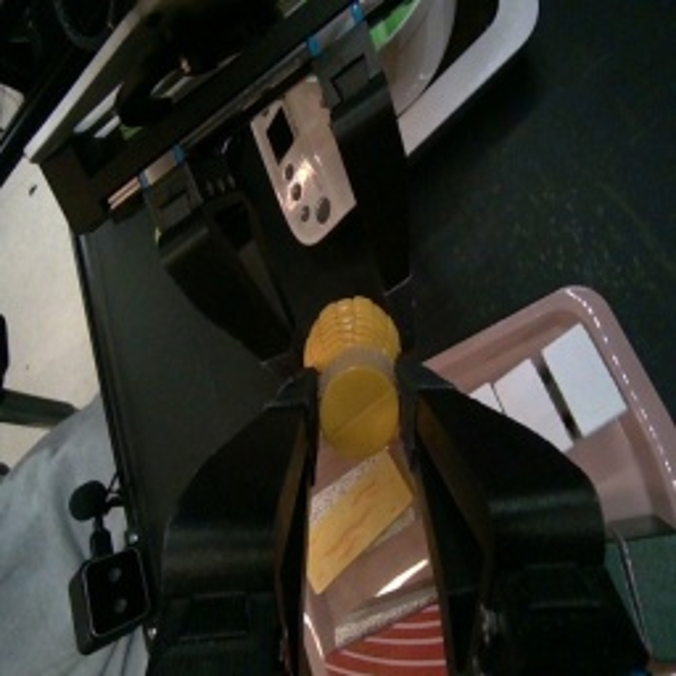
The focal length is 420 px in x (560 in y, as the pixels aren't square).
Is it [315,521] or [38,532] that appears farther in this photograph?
[38,532]

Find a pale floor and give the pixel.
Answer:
[33,265]

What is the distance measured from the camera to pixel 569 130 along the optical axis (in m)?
0.252

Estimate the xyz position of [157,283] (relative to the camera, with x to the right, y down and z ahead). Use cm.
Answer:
(-18.0, -4.1, 41.2)

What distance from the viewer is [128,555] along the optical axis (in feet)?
1.156

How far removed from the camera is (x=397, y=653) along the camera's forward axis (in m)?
0.230

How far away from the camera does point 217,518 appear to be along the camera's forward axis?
7.3 centimetres

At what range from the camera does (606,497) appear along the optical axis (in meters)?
0.228

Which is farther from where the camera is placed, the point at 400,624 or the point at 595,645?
the point at 400,624

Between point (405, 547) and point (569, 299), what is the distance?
5.85 inches

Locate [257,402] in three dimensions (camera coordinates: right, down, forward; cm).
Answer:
(-6.4, 3.8, 33.4)

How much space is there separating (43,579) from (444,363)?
60.4cm

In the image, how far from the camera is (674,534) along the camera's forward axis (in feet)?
0.615

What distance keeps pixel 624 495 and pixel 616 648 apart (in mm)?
198

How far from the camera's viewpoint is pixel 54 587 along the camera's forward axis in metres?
0.551

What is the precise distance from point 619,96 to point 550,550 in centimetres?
25.3

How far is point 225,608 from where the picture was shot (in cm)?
7.1

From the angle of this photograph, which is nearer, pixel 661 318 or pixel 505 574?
pixel 505 574
